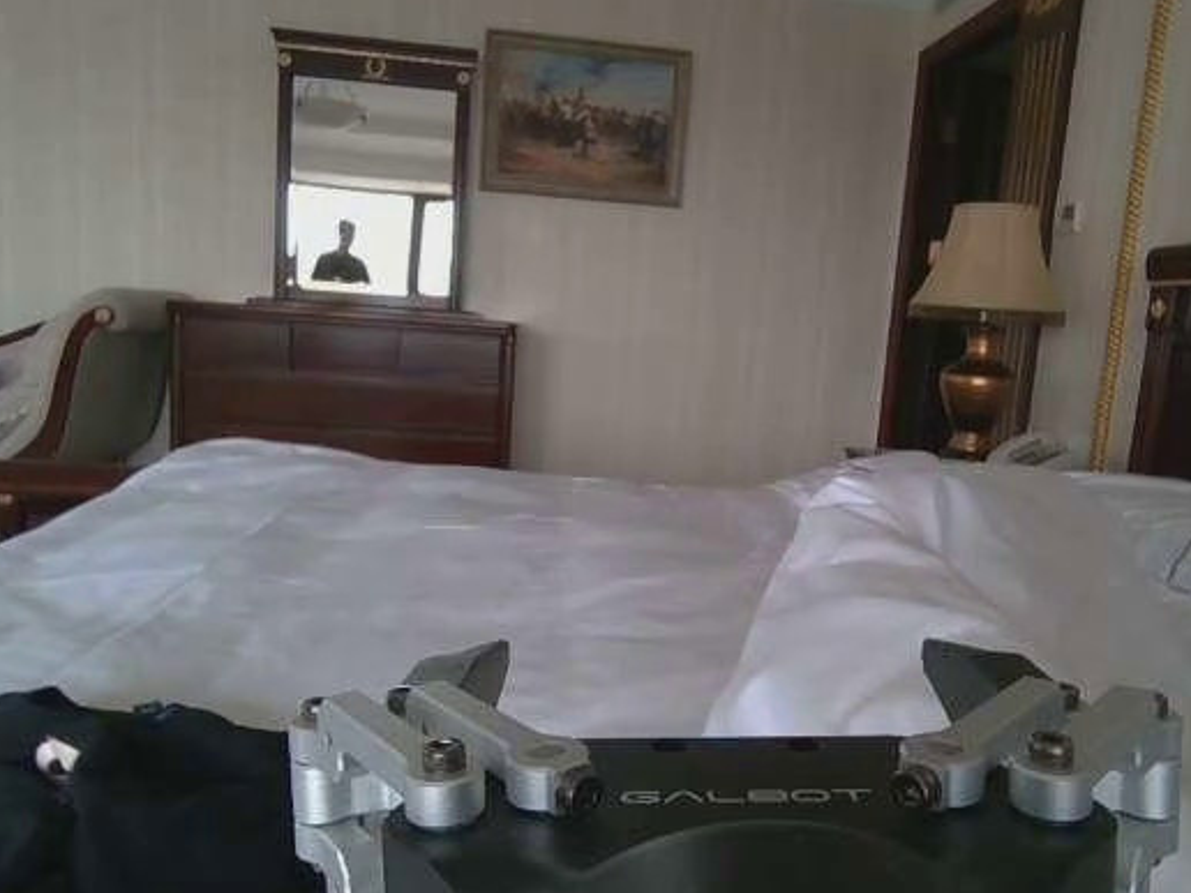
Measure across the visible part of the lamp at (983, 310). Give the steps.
Physical size ≈ 58.9 cm
Edge pixels: (942, 400), (1033, 205)
Size in pixels = √((1033 - 942)² + (400 - 205)²) = 215 px
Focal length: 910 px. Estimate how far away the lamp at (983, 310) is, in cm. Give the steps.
Distance = focal length × physical size / size in pixels = 910 × 58.9 / 215 = 249.3 cm
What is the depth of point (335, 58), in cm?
337.4
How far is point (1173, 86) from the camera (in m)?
2.20
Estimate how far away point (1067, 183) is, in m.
2.63
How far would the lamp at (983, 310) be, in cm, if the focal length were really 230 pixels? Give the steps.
Distance = focal length × physical size / size in pixels = 230 × 58.9 / 215 = 63.0 cm
